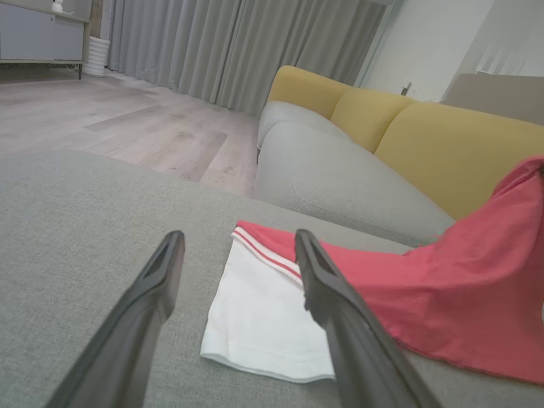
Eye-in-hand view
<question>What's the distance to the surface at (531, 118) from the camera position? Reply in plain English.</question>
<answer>Relative to the camera, the surface at (531, 118) sits at a depth of 1.20 metres.</answer>
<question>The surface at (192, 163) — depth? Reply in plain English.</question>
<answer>The surface at (192, 163) lies at roughly 1.50 metres from the camera.</answer>
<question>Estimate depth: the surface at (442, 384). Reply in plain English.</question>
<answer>Seen from the camera, the surface at (442, 384) lies at a depth of 0.23 metres.</answer>
